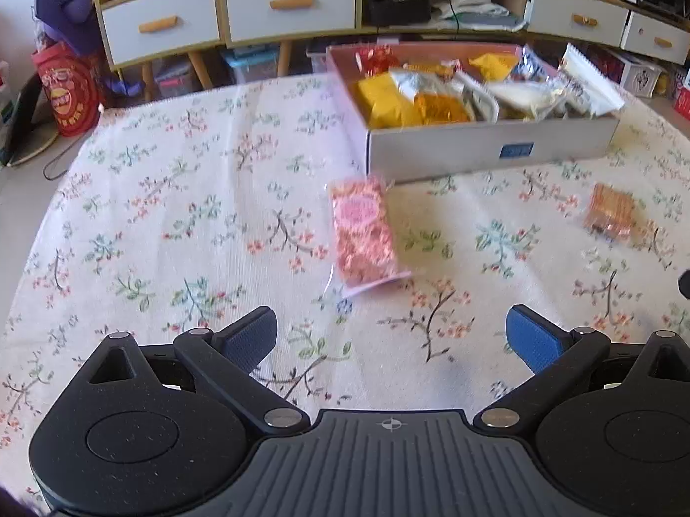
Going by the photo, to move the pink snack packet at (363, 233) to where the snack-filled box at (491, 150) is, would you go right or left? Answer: right
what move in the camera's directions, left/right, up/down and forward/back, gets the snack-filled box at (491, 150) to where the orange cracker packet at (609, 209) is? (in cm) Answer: right by 8 centimeters, then down by 5 centimeters, then back by 4 centimeters
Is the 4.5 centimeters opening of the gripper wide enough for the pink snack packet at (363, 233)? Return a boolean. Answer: true
